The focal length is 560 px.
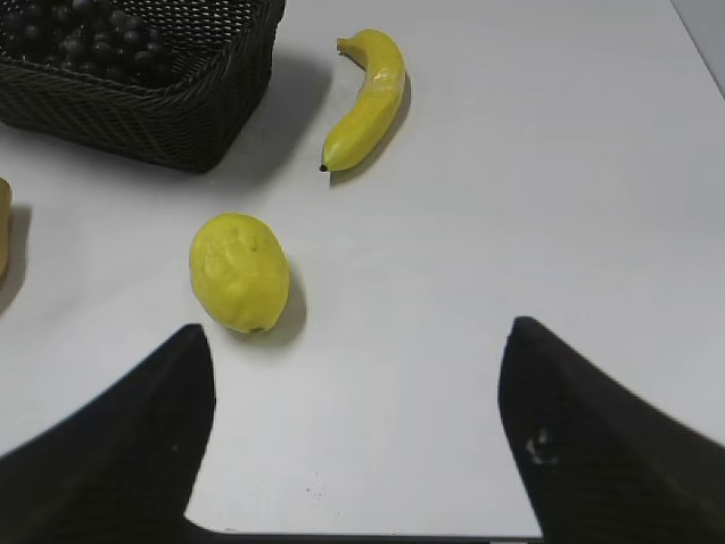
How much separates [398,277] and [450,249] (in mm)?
43

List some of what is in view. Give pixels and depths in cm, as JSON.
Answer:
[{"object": "black basket", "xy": [136, 95], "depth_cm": 38.0}]

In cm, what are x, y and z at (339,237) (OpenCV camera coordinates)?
(-1.7, -2.6, 41.7)

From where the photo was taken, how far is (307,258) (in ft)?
1.342

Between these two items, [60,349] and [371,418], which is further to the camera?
[60,349]

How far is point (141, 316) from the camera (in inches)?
15.60

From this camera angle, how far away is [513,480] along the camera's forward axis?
31.6cm

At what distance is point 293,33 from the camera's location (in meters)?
0.577

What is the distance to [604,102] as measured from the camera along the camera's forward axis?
47.6cm

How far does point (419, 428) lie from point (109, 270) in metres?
0.256

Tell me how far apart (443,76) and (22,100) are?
14.06 inches

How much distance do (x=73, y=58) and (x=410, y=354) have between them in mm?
376

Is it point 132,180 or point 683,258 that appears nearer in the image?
point 683,258

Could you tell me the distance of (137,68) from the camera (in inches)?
19.22

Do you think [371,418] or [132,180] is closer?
[371,418]

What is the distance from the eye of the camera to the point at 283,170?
462 millimetres

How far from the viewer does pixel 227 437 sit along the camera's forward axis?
0.346 m

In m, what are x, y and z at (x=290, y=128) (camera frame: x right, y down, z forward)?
(-0.064, -0.128, 0.492)
